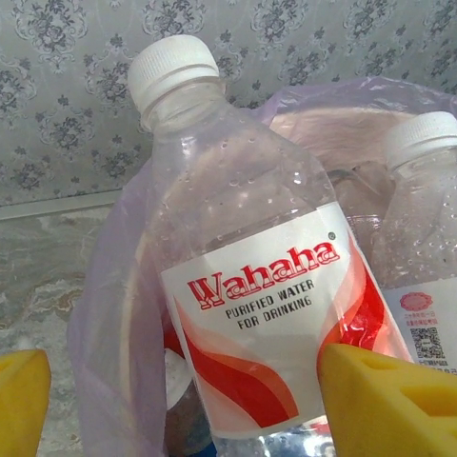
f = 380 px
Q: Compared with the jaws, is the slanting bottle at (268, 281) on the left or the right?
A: right
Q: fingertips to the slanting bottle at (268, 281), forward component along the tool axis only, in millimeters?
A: 12
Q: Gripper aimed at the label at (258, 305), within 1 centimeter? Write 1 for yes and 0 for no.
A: 0
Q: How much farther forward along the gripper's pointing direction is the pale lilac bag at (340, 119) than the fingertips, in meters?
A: 0.120
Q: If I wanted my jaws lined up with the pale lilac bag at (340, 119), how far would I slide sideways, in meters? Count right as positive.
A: 0.078
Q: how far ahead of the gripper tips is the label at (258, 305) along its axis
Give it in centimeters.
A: 1.0
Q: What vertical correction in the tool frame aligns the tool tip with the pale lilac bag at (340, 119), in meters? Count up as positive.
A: 0.042
